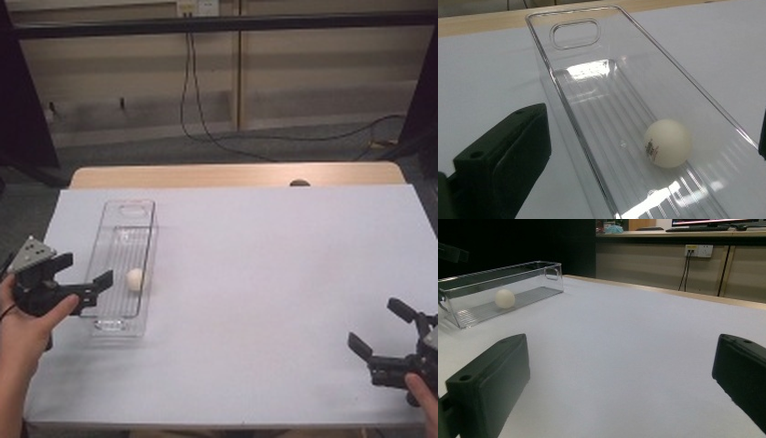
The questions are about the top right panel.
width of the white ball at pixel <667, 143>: 3.5 centimeters.
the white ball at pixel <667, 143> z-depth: 18.1 centimeters.
